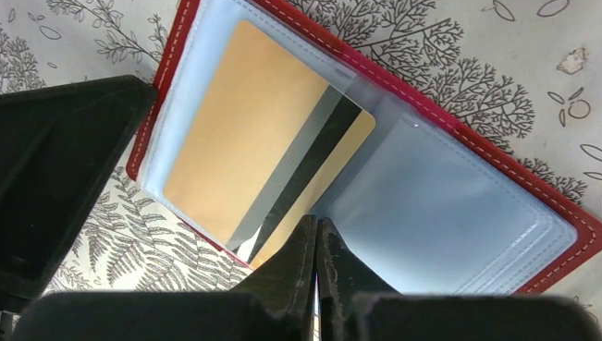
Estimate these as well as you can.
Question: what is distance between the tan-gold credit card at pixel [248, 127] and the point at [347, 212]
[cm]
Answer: Roughly 4.7 centimeters

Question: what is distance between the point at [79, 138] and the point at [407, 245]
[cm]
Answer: Roughly 12.1 centimeters

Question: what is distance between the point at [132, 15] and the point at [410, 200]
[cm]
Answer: Roughly 12.4 centimeters

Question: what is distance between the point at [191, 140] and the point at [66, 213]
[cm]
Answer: Roughly 4.9 centimeters

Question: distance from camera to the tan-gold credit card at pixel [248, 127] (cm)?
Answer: Roughly 14.3 centimeters

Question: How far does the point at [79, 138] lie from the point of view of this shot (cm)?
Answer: Roughly 14.0 centimeters

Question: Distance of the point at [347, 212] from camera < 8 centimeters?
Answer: No

